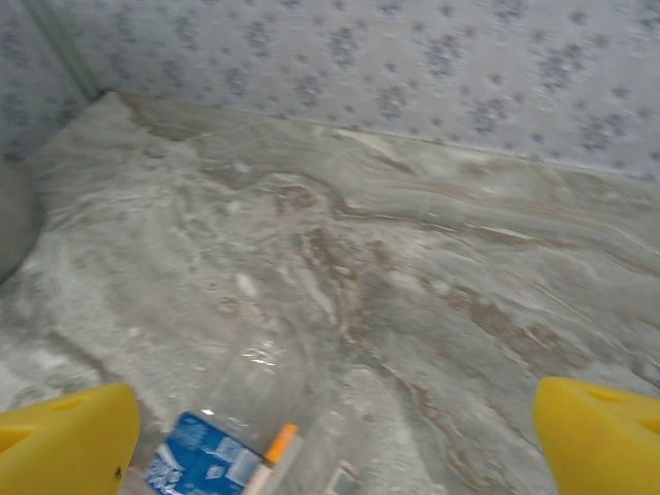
Estimate, in the real 3D scene, the distance from the point at column 603, row 420 to the blue-labelled bottle near column 206, row 464. No need to be exact.
Answer:
approx. 240 mm
If you stretched a string from the point at column 189, row 211 straight to the point at column 229, row 408, how long would it be? No need to be exact.
Answer:
approx. 242 mm
How far off is the blue-labelled bottle near column 206, row 464 from whoever took this picture? No need to be exact.
Answer:
approx. 247 mm
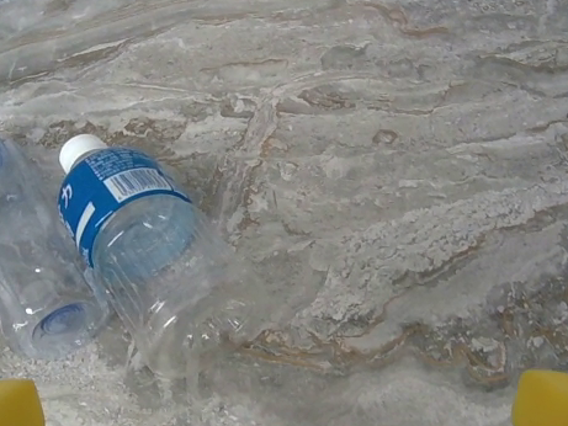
Estimate, in the real 3D scene, the distance from the blue-label bottle near column 136, row 246 to the point at column 116, row 186. No need to be exact.
Answer:
approx. 33 mm
If you stretched a string from the point at column 468, row 160 straight to the point at column 426, row 303, how long would it be? No need to be exact.
Answer:
approx. 88 mm
How far off is the point at column 372, row 184 from whoever took this picture? No need to be exact.
Answer:
approx. 281 mm
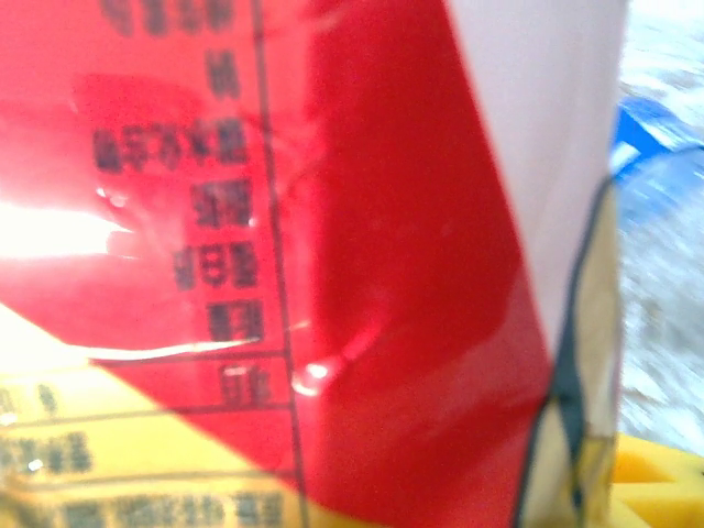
Estimate, in the real 3D scene, the distance from the point at column 683, row 388 to the point at column 681, row 217. No need to be exact.
Answer:
approx. 103 mm
If you stretched a string from the point at column 653, row 89 straight to the point at column 666, row 396, how long would it be? No need to be exact.
Answer:
approx. 215 mm
How far off is the point at column 624, row 239 from whoever took this picture? No need to be exact.
Answer:
approx. 264 mm
